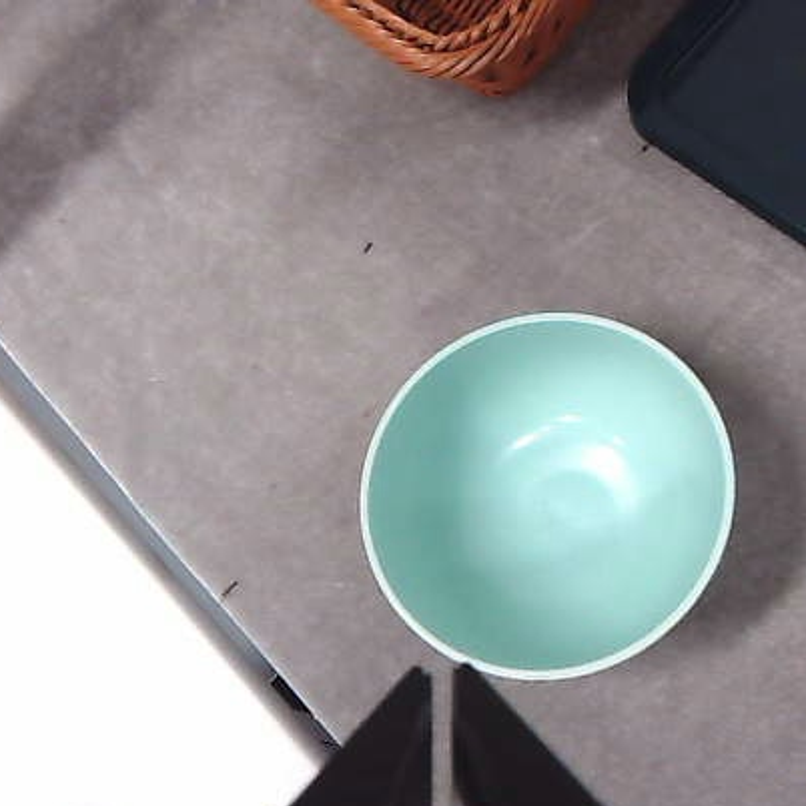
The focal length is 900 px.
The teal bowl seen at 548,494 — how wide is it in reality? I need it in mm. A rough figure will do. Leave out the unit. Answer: 123
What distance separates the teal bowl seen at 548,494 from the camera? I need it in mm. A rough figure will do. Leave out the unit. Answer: 339
